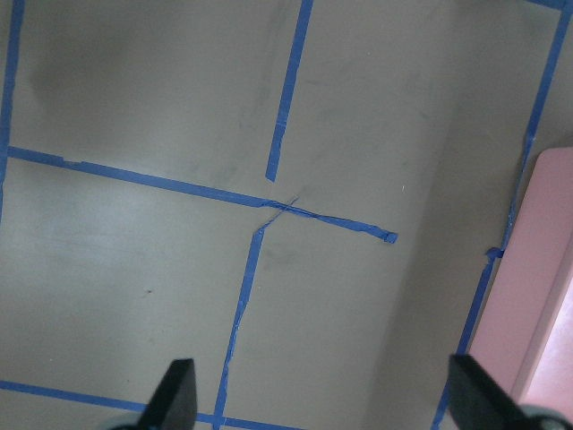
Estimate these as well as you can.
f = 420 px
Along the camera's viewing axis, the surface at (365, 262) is 0.42 m out.
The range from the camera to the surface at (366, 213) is 0.41 m.
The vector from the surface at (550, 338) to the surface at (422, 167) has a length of 0.18 m.
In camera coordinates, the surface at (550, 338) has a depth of 0.33 m.
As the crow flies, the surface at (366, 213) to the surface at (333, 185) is 0.04 m.
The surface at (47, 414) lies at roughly 0.43 m from the camera.
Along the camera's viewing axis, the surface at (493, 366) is 0.39 m out.
